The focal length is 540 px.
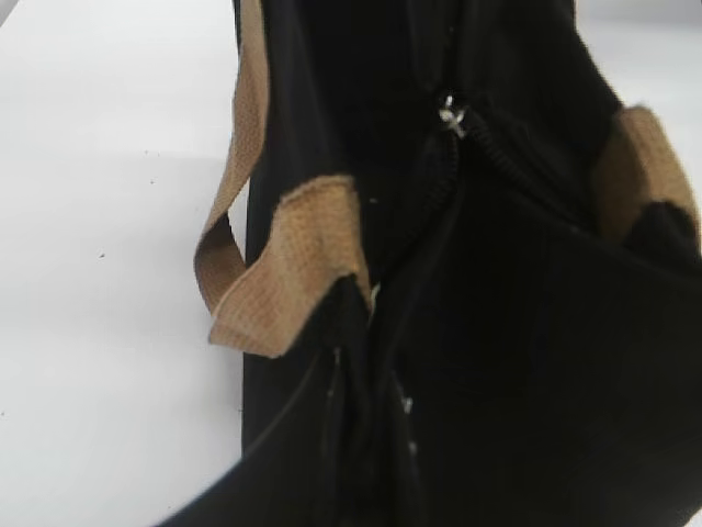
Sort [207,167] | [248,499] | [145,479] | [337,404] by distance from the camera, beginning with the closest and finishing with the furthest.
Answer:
[248,499] < [337,404] < [145,479] < [207,167]

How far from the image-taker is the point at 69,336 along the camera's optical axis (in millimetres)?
283

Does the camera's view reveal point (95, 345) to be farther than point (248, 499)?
Yes

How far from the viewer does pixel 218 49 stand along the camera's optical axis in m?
0.376

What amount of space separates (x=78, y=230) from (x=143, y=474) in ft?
0.476

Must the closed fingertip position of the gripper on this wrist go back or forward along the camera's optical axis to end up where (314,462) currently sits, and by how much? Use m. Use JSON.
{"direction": "back", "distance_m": 0.045}

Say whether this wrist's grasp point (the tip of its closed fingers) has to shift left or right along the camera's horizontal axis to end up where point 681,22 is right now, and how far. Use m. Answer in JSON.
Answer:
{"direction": "right", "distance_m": 0.229}

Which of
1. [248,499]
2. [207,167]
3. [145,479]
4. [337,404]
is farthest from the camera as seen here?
[207,167]

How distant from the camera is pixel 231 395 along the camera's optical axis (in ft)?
0.875

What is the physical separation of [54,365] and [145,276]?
0.202ft

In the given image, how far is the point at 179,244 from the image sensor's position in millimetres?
308

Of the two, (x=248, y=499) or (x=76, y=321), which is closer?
(x=248, y=499)

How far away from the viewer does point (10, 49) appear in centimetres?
37.9

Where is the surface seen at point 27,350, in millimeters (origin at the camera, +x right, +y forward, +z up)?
(-167, 279, -53)

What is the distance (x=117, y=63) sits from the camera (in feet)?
1.222

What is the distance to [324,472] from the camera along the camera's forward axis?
7.3 cm

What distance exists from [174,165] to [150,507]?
191 mm

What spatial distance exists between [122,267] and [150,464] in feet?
0.355

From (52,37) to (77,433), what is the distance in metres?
0.279

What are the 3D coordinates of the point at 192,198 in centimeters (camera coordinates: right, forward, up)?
(-9.7, 32.2, 3.0)

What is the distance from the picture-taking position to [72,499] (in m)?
0.244

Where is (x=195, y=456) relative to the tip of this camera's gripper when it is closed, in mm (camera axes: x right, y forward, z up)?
(-76, 133, -65)

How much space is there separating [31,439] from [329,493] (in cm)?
24.9

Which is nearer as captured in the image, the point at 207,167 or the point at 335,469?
the point at 335,469

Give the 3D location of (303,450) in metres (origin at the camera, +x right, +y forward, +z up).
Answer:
(-0.007, 0.078, -0.029)

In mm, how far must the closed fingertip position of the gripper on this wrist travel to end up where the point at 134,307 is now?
208

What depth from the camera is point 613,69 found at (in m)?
0.365
